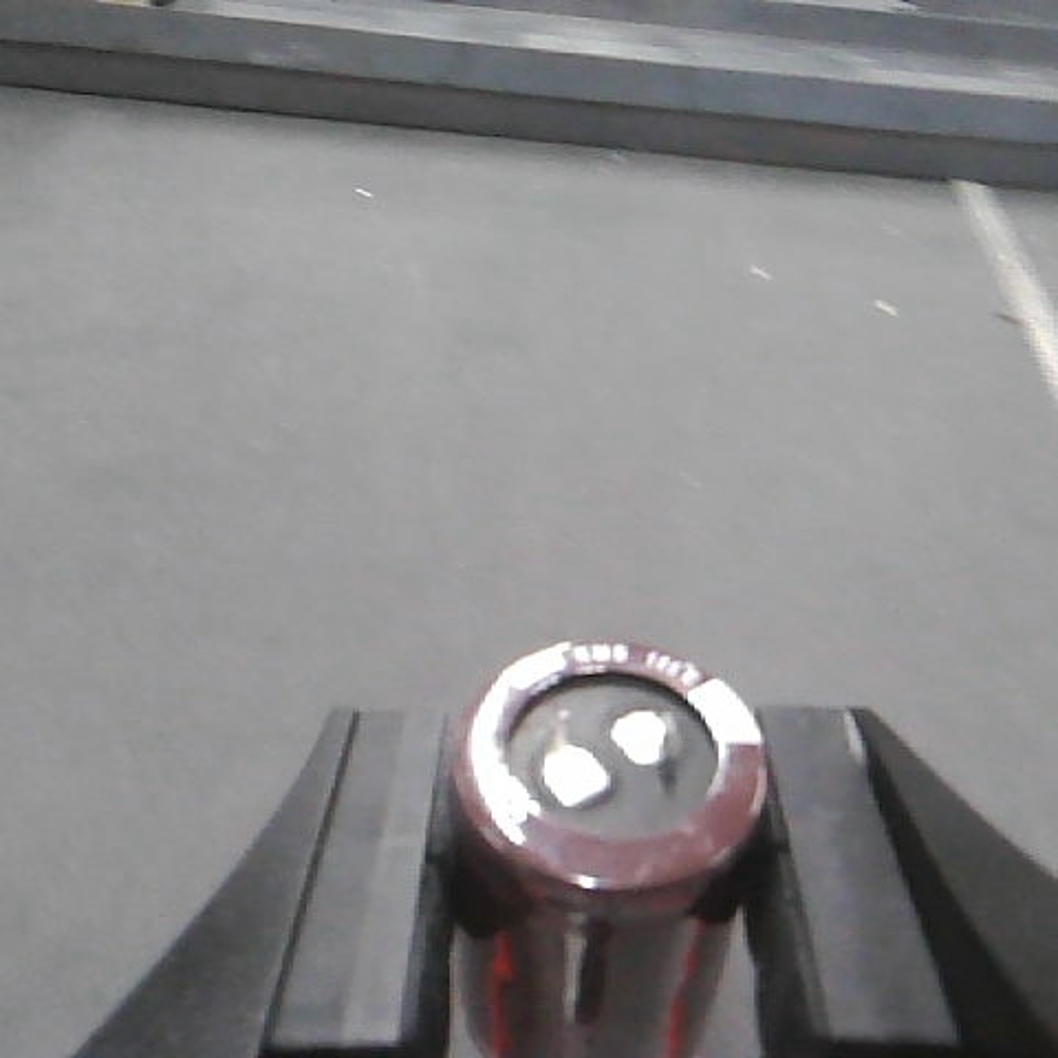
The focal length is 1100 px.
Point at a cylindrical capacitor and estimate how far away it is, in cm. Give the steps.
Pixel: (611, 761)
Opposite edges: (459, 849), (741, 849)
Apparent size = 741 - 459 = 282 px
Real size ≈ 2.5 cm
Depth = focal length * real size / apparent size = 1100 * 2.5 / 282 = 9.8 cm
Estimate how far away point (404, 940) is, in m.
0.082
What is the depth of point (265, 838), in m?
0.093
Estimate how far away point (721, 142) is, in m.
0.930
